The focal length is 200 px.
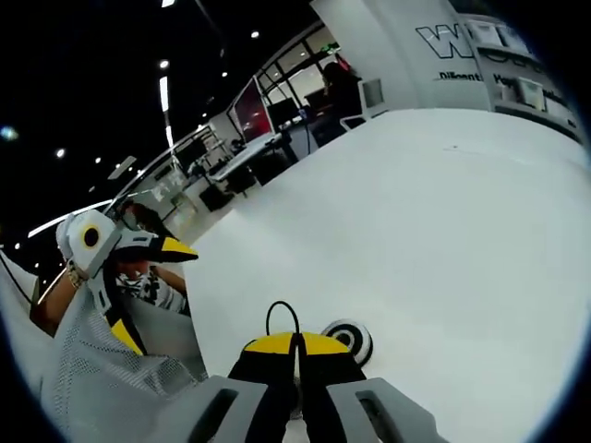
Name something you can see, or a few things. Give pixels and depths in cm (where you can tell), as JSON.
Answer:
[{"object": "wheel", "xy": [348, 339], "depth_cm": 12.8}, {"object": "ring", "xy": [282, 304]}]

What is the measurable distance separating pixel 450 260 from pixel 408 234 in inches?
2.39

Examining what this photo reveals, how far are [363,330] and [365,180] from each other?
271mm

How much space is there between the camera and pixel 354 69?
1263 millimetres

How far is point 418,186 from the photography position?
0.247 meters

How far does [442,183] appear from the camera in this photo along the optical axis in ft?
0.742

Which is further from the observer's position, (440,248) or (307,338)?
(440,248)

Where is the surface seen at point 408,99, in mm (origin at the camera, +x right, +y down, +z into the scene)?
(852, -1038, 1063)

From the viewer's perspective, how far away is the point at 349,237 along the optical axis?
0.241 metres

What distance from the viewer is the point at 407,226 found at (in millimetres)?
207

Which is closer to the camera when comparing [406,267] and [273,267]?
[406,267]

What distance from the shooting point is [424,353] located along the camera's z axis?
10.6cm

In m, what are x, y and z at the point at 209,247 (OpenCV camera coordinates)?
(-0.209, 0.033, 0.426)

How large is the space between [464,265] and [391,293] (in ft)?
0.263

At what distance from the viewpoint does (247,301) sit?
23.9cm

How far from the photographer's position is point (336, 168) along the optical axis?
0.427 meters

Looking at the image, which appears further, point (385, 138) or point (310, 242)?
point (385, 138)

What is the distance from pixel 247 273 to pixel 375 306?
0.192 m
